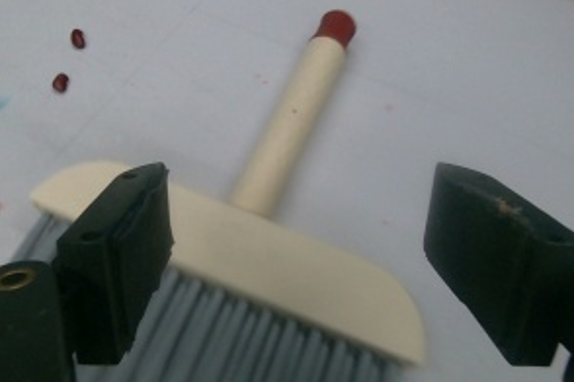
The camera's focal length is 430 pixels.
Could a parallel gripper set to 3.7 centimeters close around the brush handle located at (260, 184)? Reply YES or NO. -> YES
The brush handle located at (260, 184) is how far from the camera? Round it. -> approximately 20 centimeters
